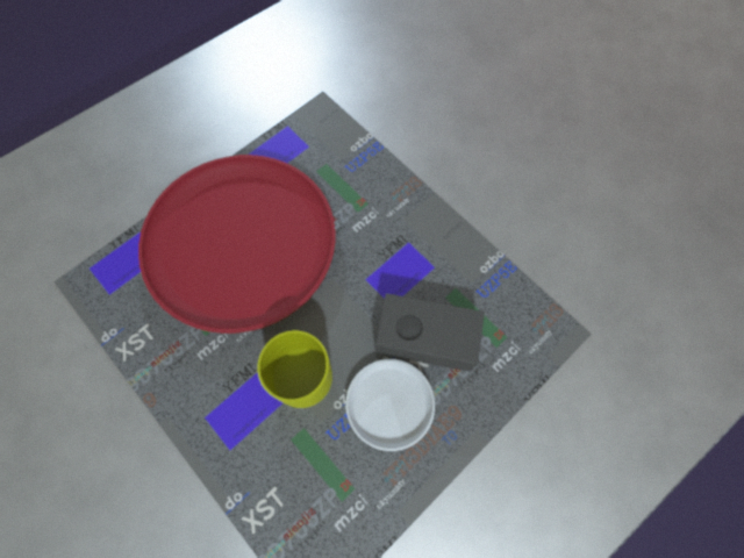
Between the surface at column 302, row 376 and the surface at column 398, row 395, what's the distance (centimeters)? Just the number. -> 8.1
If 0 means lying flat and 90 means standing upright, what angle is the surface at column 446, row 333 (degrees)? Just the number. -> 0
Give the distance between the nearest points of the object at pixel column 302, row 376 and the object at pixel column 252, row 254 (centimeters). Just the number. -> 2.2
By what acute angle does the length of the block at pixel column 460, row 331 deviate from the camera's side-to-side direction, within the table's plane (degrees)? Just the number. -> 11
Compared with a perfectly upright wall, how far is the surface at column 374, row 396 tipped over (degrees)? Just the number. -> 90
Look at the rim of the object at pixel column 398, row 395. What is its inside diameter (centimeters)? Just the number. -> 6.8
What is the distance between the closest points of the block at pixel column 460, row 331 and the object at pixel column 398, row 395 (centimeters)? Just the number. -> 0.5
